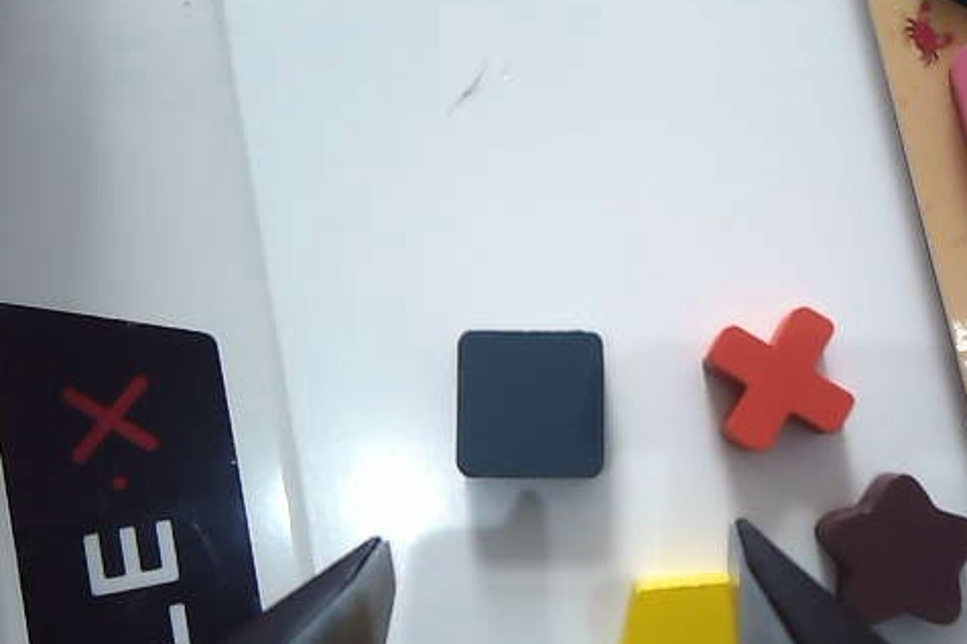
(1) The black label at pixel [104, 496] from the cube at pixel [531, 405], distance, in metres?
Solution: 0.137
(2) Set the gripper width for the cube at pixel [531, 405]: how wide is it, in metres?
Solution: 0.033
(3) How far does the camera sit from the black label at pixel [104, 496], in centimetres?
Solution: 26.1
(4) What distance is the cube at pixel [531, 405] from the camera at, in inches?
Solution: 8.3
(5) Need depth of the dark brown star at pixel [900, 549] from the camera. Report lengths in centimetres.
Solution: 21.4
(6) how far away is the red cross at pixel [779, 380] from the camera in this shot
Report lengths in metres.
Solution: 0.215
